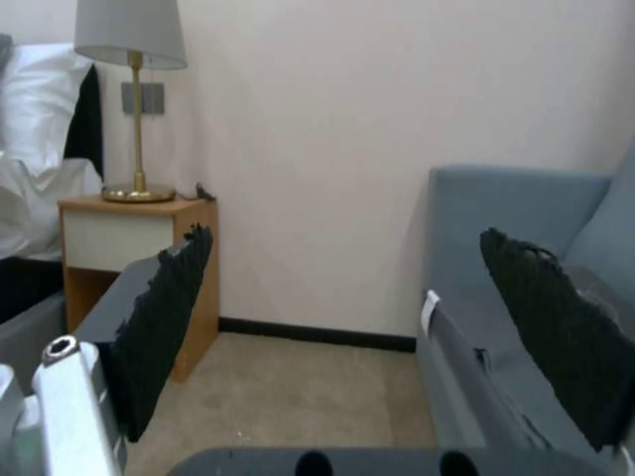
The depth at point [80, 24] is 0.96 metres.
Point [544, 77] appears at a camera distance of 1.12 metres.
The 3D distance between point [544, 77] and point [71, 123] comes to 1.72 metres.
Depth-wise, of point [258, 165] and point [9, 217], the nearer is point [9, 217].
In this image, the depth of point [340, 188] is roughly 1.25 metres.
Measured from the camera, point [71, 123] is 1.20 metres away.
Looking through the camera, point [227, 357] is about 1.20 metres away.
